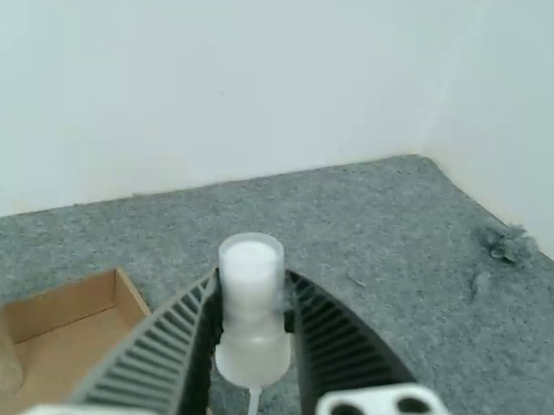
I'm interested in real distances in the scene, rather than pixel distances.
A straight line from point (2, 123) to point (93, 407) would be 41.1 cm long.
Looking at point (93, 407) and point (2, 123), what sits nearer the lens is point (93, 407).
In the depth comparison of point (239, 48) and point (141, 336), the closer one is point (141, 336).
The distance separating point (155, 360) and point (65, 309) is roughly 29.1 cm.
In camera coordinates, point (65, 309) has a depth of 33.4 cm.
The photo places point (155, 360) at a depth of 8.8 cm.
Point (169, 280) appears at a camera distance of 37.6 cm.
